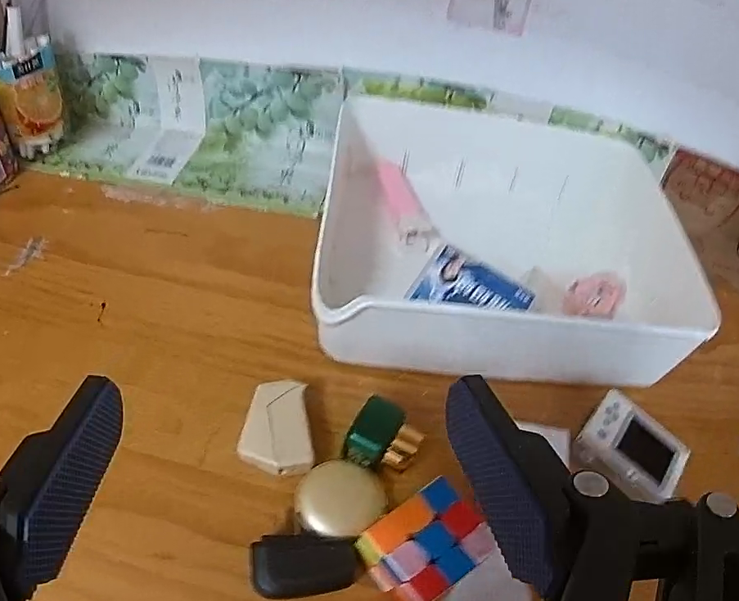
checking depth order, the green-and-gold bottle @ (380,436) or the colourful puzzle cube @ (421,550) nearer the camera?
1: the colourful puzzle cube 2: the green-and-gold bottle
1
I want to know how far the wooden desk @ (155,325) is from the camera.
1: 533 mm 2: 365 mm 3: 250 mm
2
What's the camera depth reading for the beige case @ (278,427)?
1: 150 mm 2: 302 mm
2
please estimate depth for the round gold case @ (341,509)
1: 181 mm 2: 282 mm 3: 116 mm 4: 75 mm
2
What's the depth to the spot at (667,386)?
1: 273 mm 2: 386 mm 3: 193 mm 4: 136 mm
2
Of the spot at (175,390) and the spot at (191,18), which is a longer way from the camera?
1: the spot at (175,390) 2: the spot at (191,18)
2
How far into the scene is the spot at (262,565), counting from the camera?
1: 446 mm 2: 243 mm
2
Which is farther away in this picture, the spot at (654,463) or the spot at (500,177)?
1: the spot at (500,177) 2: the spot at (654,463)
1
